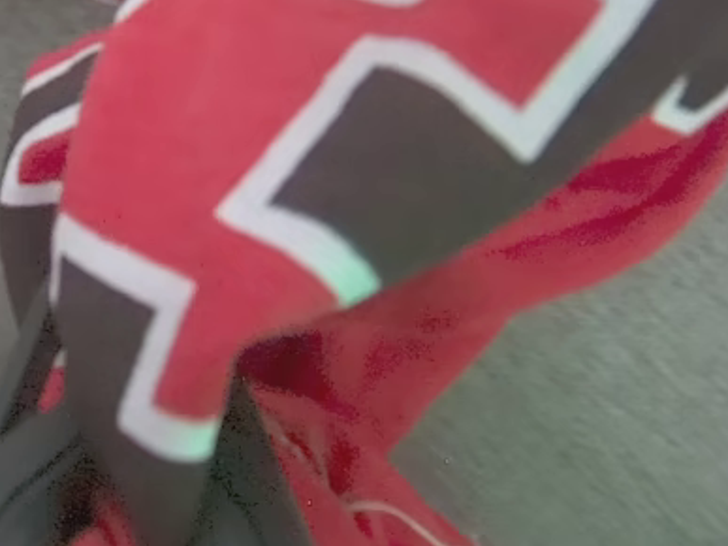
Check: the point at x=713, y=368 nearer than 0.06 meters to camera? Nope.
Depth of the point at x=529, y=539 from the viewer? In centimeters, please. 15.2 centimeters.
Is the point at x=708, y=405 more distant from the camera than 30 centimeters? Nope.
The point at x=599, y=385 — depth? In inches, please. 6.1 inches.
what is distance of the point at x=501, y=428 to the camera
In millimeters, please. 153 millimeters.
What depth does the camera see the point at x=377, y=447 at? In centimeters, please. 13.6 centimeters.
